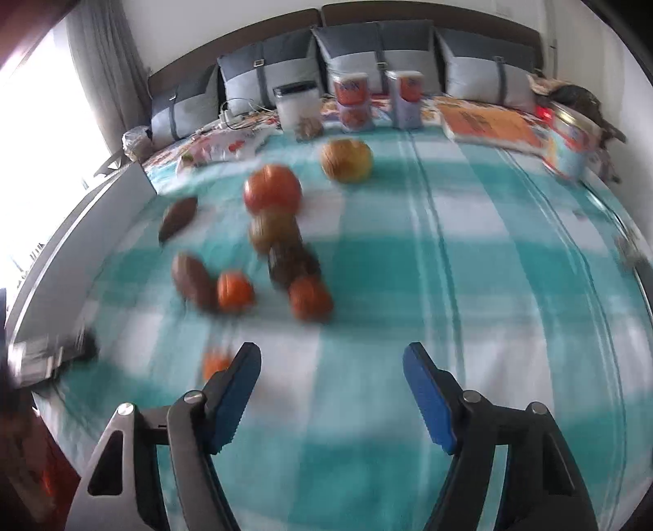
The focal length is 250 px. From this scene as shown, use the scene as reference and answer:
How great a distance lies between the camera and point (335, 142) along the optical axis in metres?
0.284

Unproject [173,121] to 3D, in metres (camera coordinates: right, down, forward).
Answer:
(-0.939, -0.952, 1.061)

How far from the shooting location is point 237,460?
13.3cm

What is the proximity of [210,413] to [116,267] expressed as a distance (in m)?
0.404

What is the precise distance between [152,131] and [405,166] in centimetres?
169.2

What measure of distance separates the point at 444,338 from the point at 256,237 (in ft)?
0.587

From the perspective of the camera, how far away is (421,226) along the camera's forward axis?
23.8 cm

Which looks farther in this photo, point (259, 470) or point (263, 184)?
point (263, 184)

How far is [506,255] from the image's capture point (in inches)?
7.75

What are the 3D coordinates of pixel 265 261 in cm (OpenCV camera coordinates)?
(-6.4, -1.9, 24.4)

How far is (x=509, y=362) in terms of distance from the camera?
5.59 inches

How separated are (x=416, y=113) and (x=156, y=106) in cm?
166.4

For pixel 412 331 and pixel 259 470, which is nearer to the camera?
pixel 259 470

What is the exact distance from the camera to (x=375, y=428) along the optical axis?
0.138 m

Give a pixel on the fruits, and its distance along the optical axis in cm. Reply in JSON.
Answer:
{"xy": [283, 248], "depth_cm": 21.1}

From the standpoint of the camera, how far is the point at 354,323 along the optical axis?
0.615 feet

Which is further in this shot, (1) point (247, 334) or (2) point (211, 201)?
(2) point (211, 201)

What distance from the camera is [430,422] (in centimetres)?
7.7

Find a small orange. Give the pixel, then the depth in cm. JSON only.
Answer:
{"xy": [214, 363], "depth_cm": 16.0}
